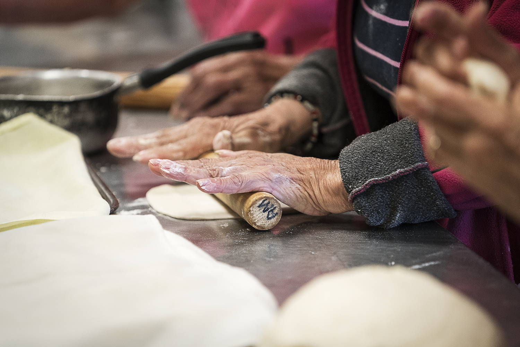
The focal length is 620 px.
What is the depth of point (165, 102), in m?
0.851
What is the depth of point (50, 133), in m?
0.581
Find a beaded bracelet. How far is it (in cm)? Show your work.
Location: (309, 109)
Endpoints: (285, 92), (317, 141)
Size in the image = √((317 − 285)² + (141 − 92)²) = 59 px
True size ≈ 6.1 cm
Depth = focal length × true size ÷ size in the image = 620 × 6.1 ÷ 59 = 64.1 cm
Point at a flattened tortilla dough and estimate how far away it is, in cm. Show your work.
Location: (193, 204)
Endpoints: (146, 196), (298, 212)
Size in the image = √((298 − 146)² + (212 − 196)²) = 153 px
True size ≈ 12.9 cm
Depth = focal length × true size ÷ size in the image = 620 × 12.9 ÷ 153 = 52.3 cm
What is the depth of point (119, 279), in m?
0.376
